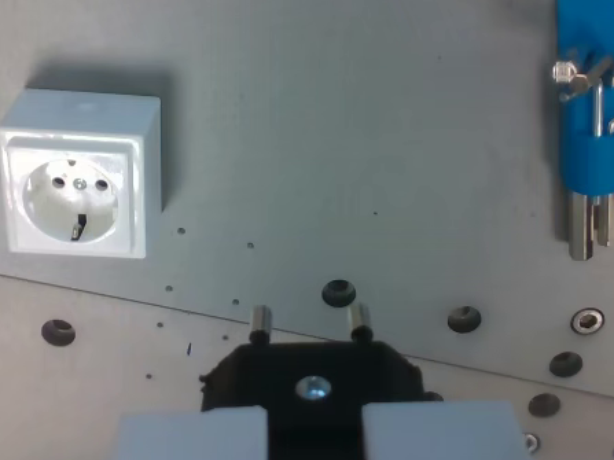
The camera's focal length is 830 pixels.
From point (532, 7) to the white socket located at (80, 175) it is 8.4 inches.
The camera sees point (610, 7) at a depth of 14.5 inches.
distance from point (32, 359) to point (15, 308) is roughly 1.3 inches
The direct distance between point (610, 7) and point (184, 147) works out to 8.0 inches.
